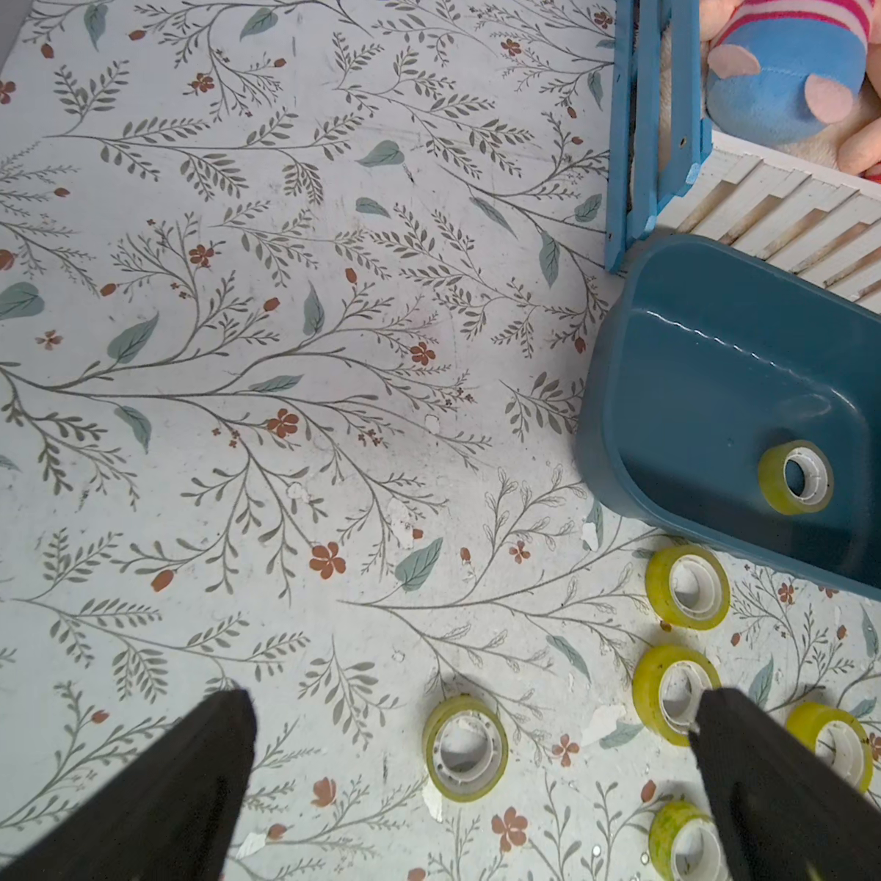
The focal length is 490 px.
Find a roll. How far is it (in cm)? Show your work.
Position in the image: (686, 579)
Opposite edges: (646, 586), (729, 586)
Size in pixels = 729 - 646 = 83 px
Physical size ≈ 5.3 cm
Depth = focal length · physical size / size in pixels = 490 · 5.3 / 83 = 31.3 cm
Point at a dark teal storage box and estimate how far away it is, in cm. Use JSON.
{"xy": [740, 362], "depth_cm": 36.0}
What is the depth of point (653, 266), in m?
0.301
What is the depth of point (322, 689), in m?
0.253
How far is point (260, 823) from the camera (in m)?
0.235
